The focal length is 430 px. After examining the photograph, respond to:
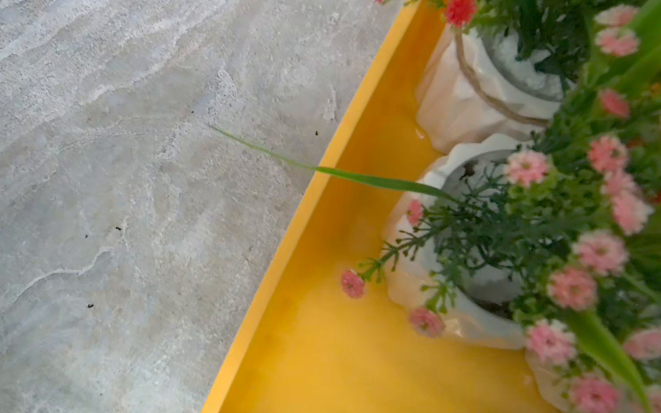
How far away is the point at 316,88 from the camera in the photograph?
306 millimetres

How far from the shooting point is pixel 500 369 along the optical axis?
27.7 cm

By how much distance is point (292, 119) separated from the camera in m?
0.299

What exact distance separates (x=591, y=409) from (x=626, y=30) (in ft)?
0.337

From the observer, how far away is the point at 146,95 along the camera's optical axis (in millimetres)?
292

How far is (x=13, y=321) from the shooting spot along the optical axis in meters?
0.250

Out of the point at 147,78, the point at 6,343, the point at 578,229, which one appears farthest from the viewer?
the point at 147,78

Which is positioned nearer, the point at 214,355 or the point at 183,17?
the point at 214,355

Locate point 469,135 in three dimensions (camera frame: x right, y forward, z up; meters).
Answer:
(0.073, 0.254, 0.037)

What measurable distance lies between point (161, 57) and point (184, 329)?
7.22 inches

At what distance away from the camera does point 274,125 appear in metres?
0.298

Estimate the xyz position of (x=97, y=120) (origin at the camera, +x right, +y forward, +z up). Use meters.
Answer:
(-0.170, 0.284, 0.058)

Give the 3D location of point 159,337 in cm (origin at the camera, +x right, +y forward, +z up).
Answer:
(-11.1, 26.0, -7.8)

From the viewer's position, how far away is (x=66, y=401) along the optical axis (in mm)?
245

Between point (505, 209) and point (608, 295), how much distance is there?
3.5 centimetres

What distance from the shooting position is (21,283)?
10.04 inches

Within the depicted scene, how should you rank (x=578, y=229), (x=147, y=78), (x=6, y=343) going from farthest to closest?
(x=147, y=78)
(x=6, y=343)
(x=578, y=229)

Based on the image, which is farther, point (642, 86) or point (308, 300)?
point (308, 300)

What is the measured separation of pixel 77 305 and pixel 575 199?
270 millimetres

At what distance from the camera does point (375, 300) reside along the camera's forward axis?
0.912 ft

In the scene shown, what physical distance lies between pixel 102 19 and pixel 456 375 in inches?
13.24

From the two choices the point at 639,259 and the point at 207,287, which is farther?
the point at 207,287

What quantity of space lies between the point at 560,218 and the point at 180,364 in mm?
217
